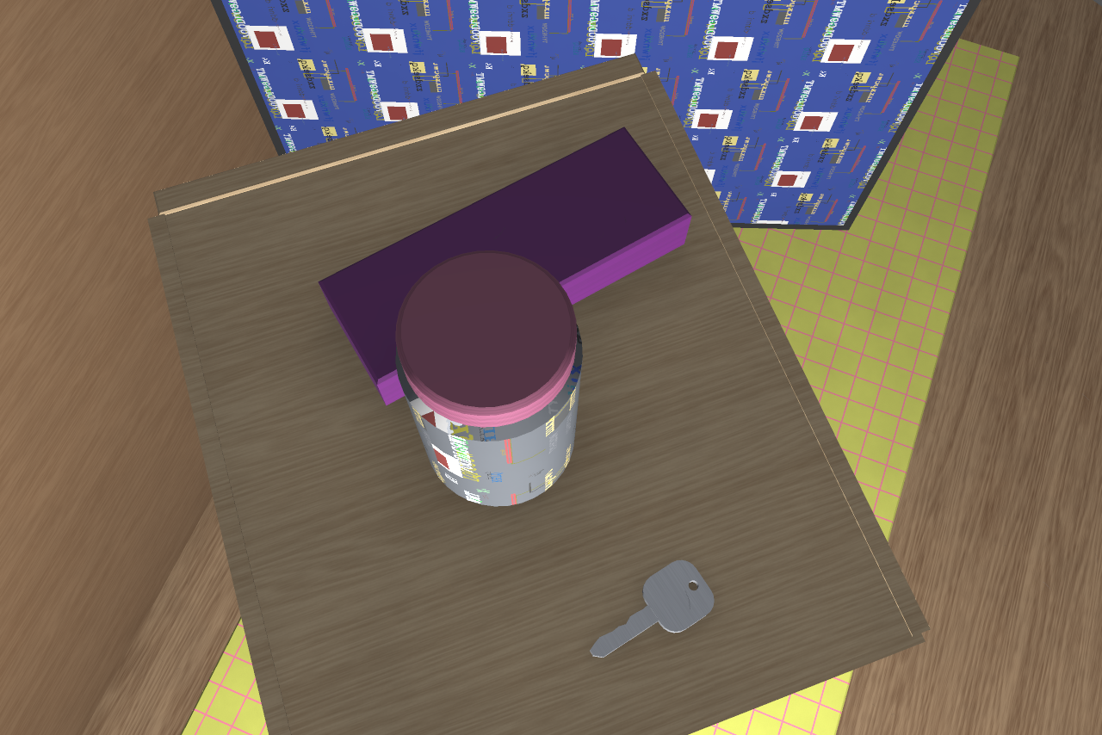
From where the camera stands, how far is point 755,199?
3.287 ft

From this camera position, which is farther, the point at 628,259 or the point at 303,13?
the point at 303,13

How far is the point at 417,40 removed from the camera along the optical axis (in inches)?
31.15

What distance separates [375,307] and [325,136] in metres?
0.567

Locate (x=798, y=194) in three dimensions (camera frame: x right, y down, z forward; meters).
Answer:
(0.253, -0.177, 0.991)

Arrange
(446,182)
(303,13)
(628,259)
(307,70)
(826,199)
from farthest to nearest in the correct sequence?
1. (826,199)
2. (307,70)
3. (303,13)
4. (446,182)
5. (628,259)

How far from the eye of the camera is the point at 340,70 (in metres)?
0.828

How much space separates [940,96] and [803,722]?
774 millimetres

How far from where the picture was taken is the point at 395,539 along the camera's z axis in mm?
395

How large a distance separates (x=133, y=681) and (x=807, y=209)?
1273mm

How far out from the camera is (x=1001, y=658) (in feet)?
5.184

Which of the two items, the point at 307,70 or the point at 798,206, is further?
the point at 798,206

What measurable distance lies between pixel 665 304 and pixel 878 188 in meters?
0.824

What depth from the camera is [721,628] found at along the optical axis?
38.2 cm

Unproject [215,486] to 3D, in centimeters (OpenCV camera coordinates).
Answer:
(-13.9, 4.9, 40.2)

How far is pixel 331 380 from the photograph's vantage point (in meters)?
0.420

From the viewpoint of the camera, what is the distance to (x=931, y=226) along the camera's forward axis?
3.748ft
